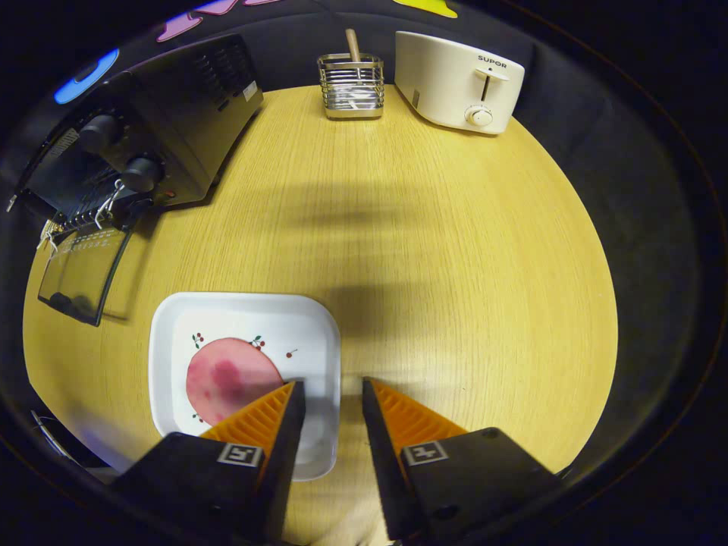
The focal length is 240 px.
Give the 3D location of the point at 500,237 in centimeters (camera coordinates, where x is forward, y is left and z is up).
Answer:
(19.8, -12.7, 3.7)

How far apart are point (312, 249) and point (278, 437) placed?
147 millimetres

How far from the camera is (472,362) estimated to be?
0.15 meters

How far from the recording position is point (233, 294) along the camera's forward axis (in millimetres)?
151

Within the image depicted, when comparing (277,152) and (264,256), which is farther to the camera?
(277,152)

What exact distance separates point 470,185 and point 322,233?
16.5cm

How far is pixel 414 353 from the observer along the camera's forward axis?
154 mm

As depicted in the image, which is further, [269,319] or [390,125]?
[390,125]

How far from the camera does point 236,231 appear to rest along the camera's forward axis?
18.5 centimetres

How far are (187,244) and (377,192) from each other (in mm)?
182

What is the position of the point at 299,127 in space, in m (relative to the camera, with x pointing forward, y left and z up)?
(0.256, 0.078, 0.220)

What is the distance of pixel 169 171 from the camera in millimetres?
132

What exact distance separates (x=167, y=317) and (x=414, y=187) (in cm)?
25.0

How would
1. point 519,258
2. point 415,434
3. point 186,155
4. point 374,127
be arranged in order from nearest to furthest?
point 415,434 → point 186,155 → point 519,258 → point 374,127

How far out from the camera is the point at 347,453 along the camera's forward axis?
0.394ft

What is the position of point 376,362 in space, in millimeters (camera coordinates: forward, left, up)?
(150, -9, -67)

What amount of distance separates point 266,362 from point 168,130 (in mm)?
209

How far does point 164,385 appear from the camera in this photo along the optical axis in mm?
120

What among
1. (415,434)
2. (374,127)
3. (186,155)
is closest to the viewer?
(415,434)

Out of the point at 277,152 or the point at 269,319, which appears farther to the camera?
the point at 277,152

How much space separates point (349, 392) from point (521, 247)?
0.20 m

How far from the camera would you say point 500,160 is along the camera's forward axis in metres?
0.25

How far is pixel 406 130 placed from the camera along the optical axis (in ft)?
0.85
